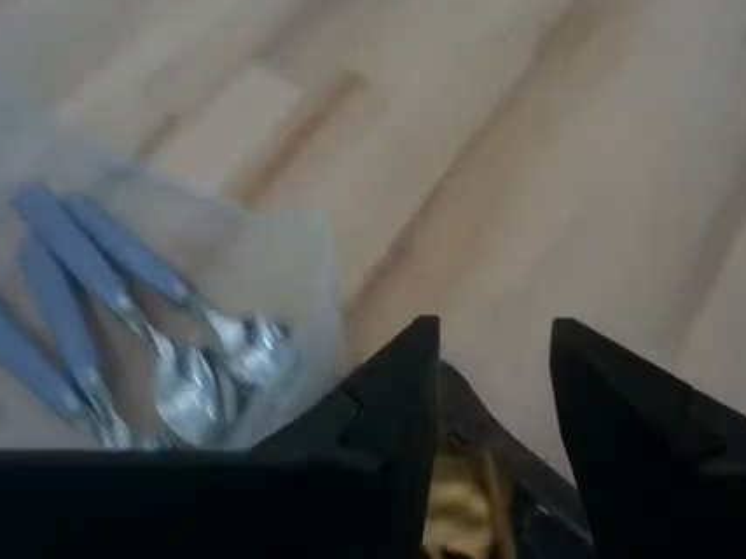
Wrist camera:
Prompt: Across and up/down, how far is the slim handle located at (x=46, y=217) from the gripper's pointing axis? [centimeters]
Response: left: 20.8 centimeters / down: 2.3 centimeters

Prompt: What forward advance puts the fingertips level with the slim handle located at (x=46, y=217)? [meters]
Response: 0.165 meters

